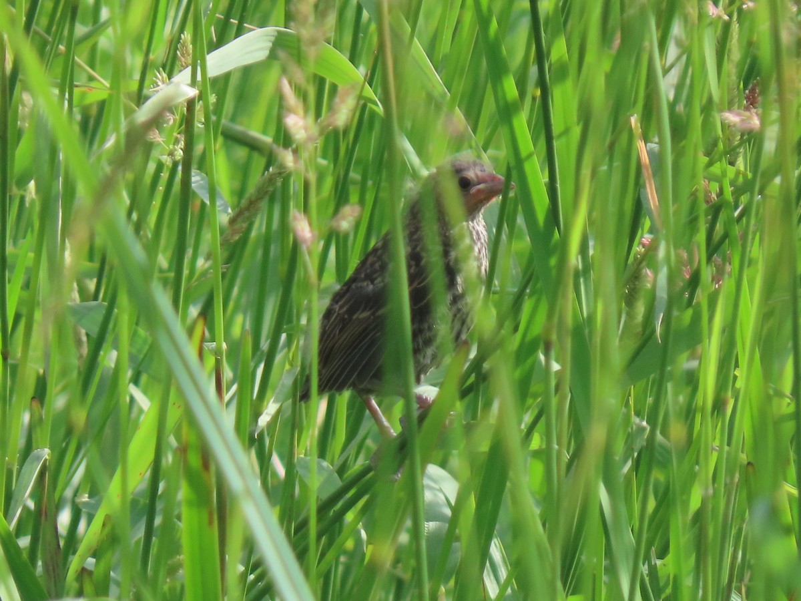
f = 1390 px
What is the depth value of the bird seen at (372, 288)?
Answer:
Looks like 68.7 cm.
Please tell me the depth of point (543, 245) as seen from the camera.
Answer:
Depth: 44.4 cm.
Compare the depth of point (304, 21) and point (216, 63); which is closer to the camera?
Answer:
Point (304, 21) is nearer the lens.
From this vantage point, how far off is point (343, 364)?
Answer:
68.6 cm, roughly.
